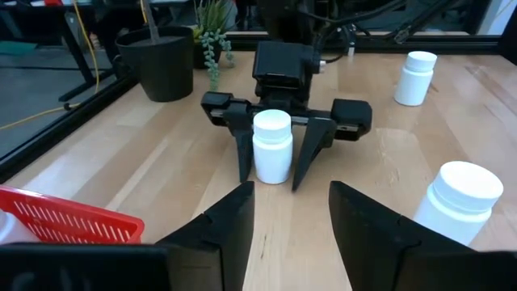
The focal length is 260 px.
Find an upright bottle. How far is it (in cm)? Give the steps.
Pixel: (272, 147)
Edge pixels: (272, 109), (272, 183)
Size in pixels = 183 − 109 = 74 px
True size ≈ 7.6 cm
Distance from the camera = focal length × true size / size in pixels = 260 × 7.6 / 74 = 26.7 cm
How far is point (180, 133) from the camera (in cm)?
35.8
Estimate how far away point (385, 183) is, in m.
0.265
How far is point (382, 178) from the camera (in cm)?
27.2
